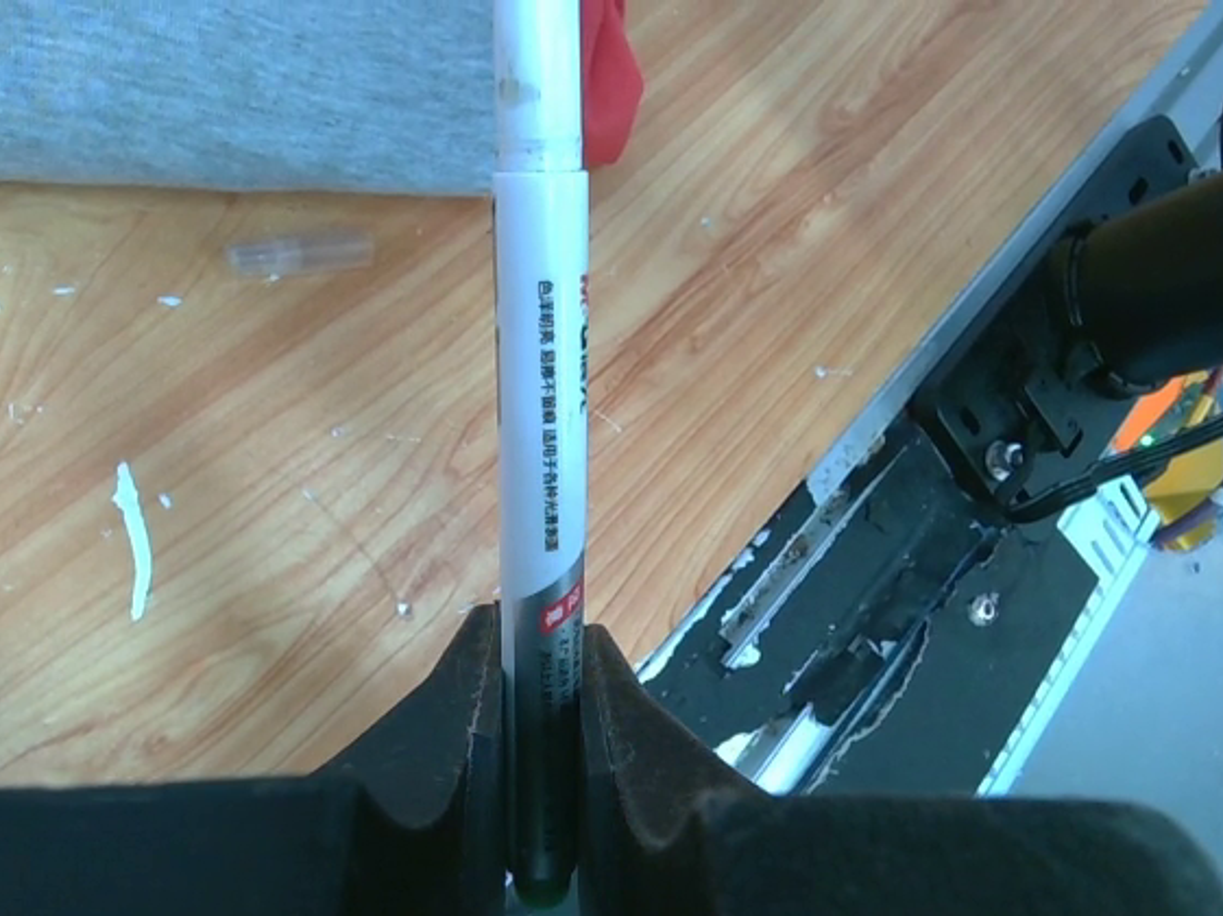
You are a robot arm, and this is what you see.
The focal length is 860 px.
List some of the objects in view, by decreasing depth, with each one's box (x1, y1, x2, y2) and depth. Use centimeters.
red cloth: [582, 0, 643, 168]; 21.8 cm
clear plastic tube: [227, 229, 375, 277]; 20.3 cm

